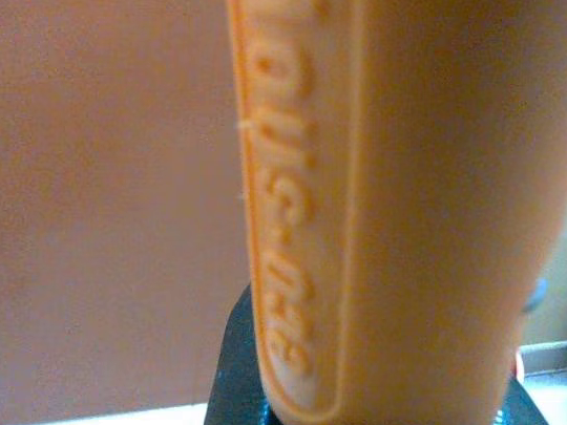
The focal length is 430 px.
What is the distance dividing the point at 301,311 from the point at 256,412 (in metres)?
0.02

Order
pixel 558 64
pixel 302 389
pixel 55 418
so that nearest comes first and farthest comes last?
pixel 558 64
pixel 302 389
pixel 55 418

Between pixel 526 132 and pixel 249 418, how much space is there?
57 millimetres

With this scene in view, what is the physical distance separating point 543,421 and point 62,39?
1.921 feet

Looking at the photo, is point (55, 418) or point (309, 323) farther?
point (55, 418)

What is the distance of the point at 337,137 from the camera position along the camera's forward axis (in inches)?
1.92

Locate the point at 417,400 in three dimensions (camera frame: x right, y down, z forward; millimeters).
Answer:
(19, 27, 60)

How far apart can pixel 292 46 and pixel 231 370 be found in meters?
0.05

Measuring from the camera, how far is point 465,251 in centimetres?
5.1

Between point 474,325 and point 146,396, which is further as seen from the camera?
point 146,396

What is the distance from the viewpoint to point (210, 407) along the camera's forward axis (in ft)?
0.23

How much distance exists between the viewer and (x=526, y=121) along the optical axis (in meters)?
0.04

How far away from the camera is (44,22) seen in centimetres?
49.6

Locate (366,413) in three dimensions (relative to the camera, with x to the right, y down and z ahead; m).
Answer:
(0.012, 0.029, 0.062)

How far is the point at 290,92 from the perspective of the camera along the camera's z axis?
1.97 inches

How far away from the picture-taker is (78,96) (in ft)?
1.80

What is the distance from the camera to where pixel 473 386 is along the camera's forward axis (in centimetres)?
5.9

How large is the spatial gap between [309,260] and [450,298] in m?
0.02

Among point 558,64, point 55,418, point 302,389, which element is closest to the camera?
point 558,64

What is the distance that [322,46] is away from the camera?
0.150 ft

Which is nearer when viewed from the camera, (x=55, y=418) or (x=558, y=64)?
(x=558, y=64)

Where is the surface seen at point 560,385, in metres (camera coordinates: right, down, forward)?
(0.598, 0.375, 0.898)
